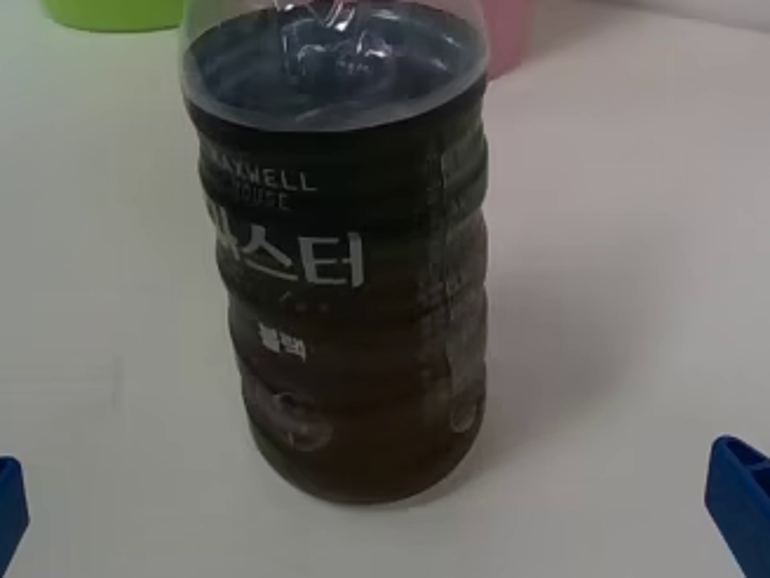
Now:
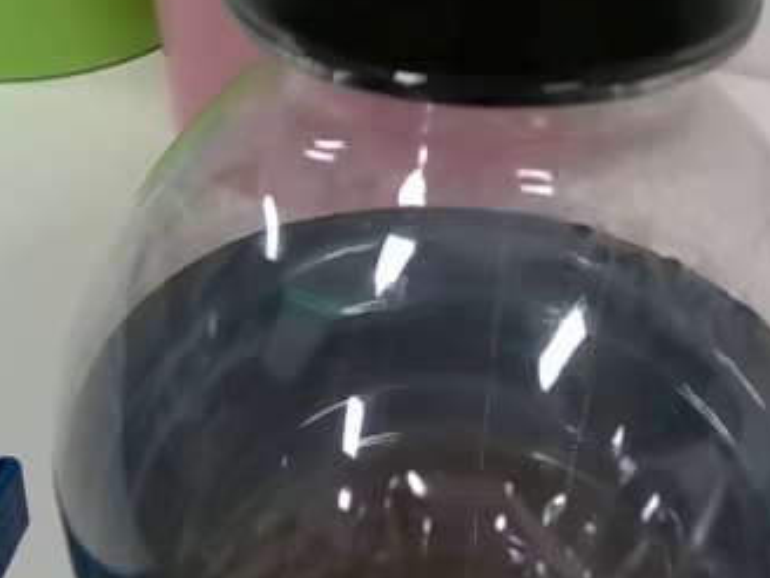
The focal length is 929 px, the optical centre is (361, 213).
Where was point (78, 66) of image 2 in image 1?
[177, 21]
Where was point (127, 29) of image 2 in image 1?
out of view
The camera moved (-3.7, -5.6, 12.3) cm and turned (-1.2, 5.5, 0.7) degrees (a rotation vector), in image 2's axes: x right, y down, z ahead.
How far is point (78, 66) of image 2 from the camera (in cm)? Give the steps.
Same point in image 1: (177, 21)
Lens distortion: small
Without the rotation = (177, 21) rotated by (1.2, -5.5, -0.7) degrees = (79, -1)
Disparity in y = -1 - 66 = -67 px
Pixels from centre = -1 - 213 = -214 px
Depth = (focal length × move down - pixels from centre × move ahead) / disparity = (929 × (-5.6) - (-214) × 12.3) / (-67) = (-5202.4 - (-2632.2)) / (-67) = -2570.2 / (-67) = 38.4 cm
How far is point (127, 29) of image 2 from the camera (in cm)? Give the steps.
Same point in image 1: out of view, so can't triangulate
Depth ≈ 38.2 cm
